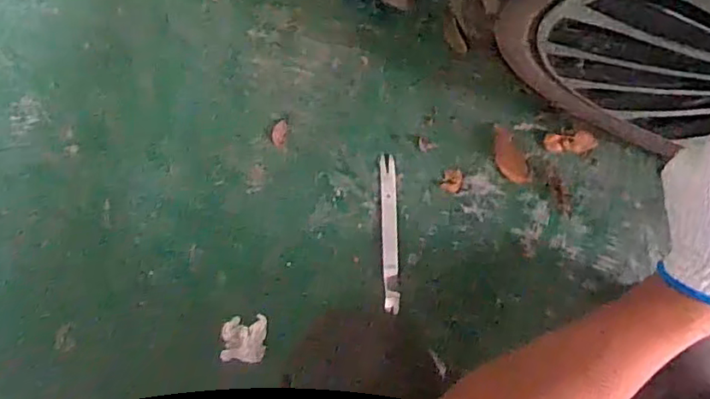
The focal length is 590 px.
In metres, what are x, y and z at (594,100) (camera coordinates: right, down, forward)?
(0.261, -0.108, 0.642)

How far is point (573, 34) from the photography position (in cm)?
49.7

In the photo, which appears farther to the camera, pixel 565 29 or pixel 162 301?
pixel 162 301

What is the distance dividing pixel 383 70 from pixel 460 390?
576mm

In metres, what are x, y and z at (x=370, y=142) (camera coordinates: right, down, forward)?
(0.024, -0.086, 0.888)

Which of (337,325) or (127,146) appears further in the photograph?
(127,146)

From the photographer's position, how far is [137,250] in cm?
96.0

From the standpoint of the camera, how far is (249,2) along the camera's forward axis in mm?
956

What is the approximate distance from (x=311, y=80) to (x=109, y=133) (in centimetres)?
35.8

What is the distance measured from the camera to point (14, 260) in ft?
3.38

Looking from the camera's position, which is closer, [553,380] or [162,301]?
[553,380]

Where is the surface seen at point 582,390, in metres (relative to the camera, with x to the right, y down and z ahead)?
(0.142, 0.119, 0.367)

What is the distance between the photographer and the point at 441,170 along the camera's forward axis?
85.8 cm

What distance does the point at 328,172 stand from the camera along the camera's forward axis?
0.90 m

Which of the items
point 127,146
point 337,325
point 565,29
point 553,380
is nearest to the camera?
point 553,380

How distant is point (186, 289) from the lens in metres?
0.94

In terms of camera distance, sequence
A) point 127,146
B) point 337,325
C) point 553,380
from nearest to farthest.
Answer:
point 553,380 → point 337,325 → point 127,146

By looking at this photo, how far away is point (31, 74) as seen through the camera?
1.04m

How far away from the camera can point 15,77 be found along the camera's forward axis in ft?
3.58

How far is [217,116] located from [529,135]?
48.8cm

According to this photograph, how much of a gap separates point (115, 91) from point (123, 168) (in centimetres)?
13.1

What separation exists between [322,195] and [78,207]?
440mm

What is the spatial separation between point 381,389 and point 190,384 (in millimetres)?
295
